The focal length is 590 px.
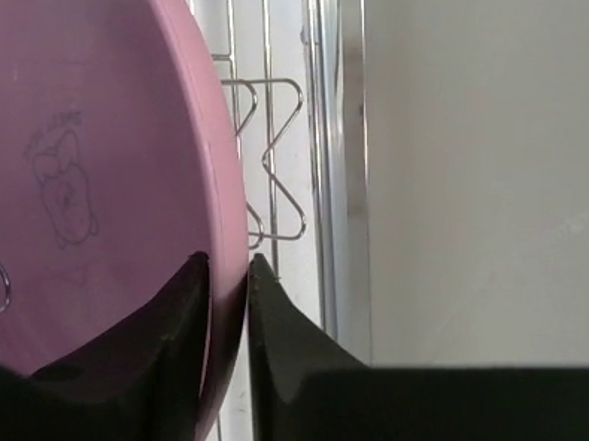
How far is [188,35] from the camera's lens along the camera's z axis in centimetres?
12.3

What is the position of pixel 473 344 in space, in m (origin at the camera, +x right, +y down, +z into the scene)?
(0.139, 0.097, 0.469)

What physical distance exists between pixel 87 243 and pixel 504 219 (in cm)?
32.4

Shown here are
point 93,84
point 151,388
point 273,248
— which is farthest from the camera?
point 273,248

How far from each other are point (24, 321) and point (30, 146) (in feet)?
0.21

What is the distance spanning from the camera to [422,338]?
19.92 inches

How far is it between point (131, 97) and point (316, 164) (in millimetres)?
276

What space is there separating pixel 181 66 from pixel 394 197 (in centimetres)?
39.6

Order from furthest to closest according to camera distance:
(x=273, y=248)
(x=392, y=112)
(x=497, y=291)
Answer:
(x=392, y=112) > (x=497, y=291) > (x=273, y=248)

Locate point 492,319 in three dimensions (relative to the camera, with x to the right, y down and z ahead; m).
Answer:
(0.149, 0.074, 0.453)

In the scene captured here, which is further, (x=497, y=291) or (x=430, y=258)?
(x=430, y=258)

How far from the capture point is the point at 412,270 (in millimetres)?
501

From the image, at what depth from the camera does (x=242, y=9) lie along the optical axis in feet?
1.18

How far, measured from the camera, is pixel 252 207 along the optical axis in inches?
15.34

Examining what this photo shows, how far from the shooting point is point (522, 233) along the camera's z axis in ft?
1.38

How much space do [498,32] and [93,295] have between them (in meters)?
0.33

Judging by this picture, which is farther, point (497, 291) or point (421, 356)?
point (421, 356)

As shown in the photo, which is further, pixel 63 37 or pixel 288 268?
pixel 288 268

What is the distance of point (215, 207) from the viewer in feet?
0.40

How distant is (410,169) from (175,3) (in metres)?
0.38

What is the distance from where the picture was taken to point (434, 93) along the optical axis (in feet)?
1.47

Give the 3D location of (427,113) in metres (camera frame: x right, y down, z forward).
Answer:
(0.102, -0.083, 0.458)

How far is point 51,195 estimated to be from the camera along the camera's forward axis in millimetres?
195
